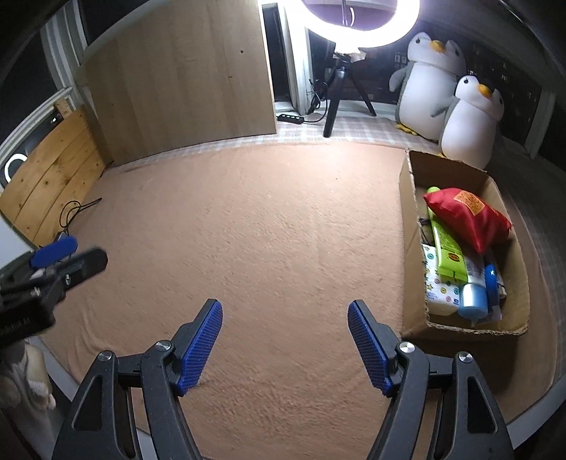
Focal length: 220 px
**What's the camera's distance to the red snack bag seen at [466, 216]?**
Approximately 17.8 centimeters.

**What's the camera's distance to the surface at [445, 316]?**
Approximately 19.2 centimeters.

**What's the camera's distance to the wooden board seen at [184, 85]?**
Approximately 36.8 centimeters.

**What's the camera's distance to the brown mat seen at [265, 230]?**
Approximately 30.1 centimeters.

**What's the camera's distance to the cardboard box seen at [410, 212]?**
Approximately 23.6 centimeters.

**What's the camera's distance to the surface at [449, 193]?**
Approximately 20.6 centimeters.

